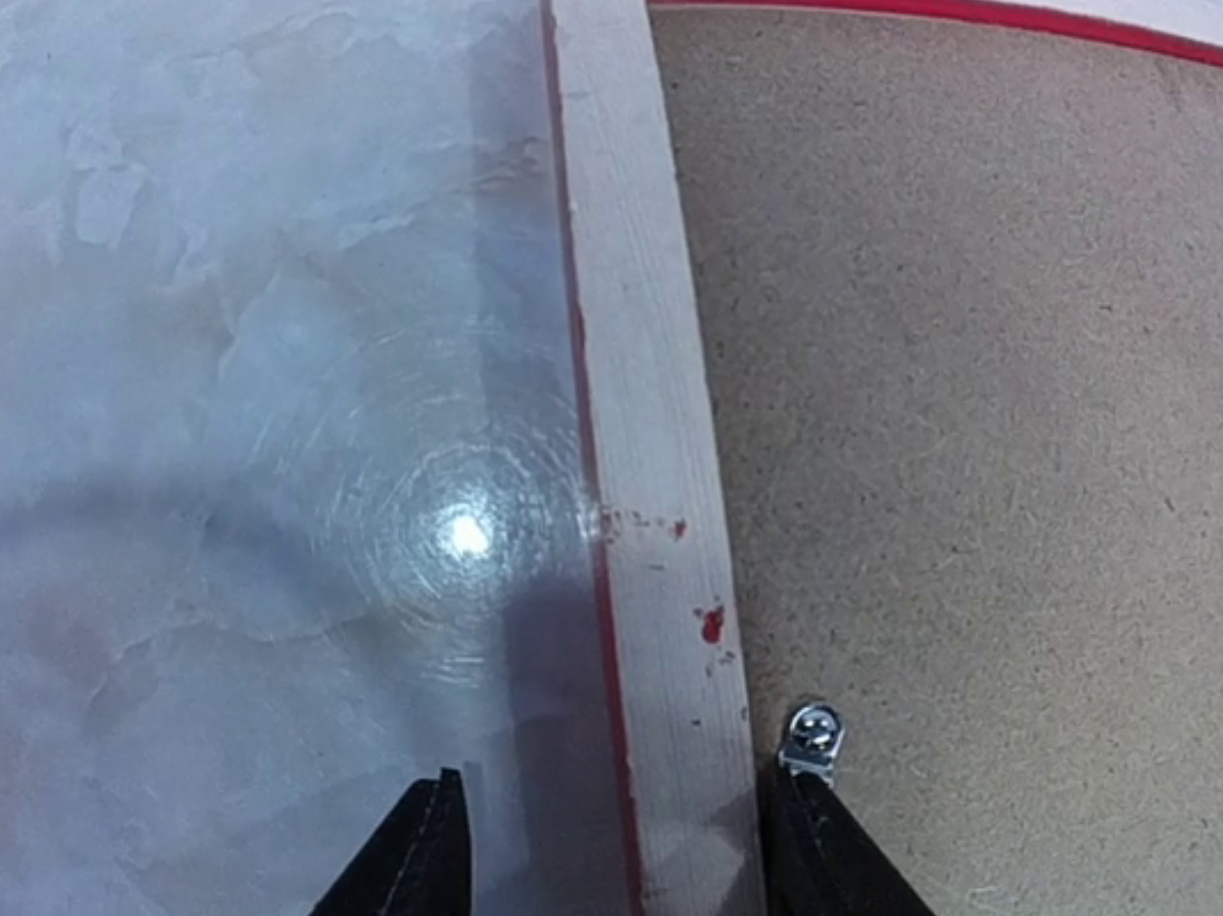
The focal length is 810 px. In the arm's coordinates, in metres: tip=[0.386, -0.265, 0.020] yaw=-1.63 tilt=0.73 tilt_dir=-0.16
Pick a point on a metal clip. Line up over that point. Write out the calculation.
Metal clip: pixel (809, 736)
Spot straight below the gripper: (614, 813)
Gap right in the picture ≈ 0.027 m
Gap up in the picture ≈ 0.009 m
Picture right, in the arm's axes = (cos(yaw), sin(yaw)) = (cos(-1.63), sin(-1.63)) = (-0.059, -0.998)
Picture up, in the arm's axes = (-sin(yaw), cos(yaw)) = (0.998, -0.059)
Move = gap right × picture right + gap up × picture up = 0.027 × (-0.059, -0.998) + 0.009 × (0.998, -0.059) = (0.007, -0.027) m
New position = tip + move = (0.386, -0.265) + (0.007, -0.027) = (0.393, -0.292) m
Distance to move = √(0.007² + (-0.027)²) = 0.028 m
Lined up already (within 0.02 m)? 0.028 ≥ 0.02, so no
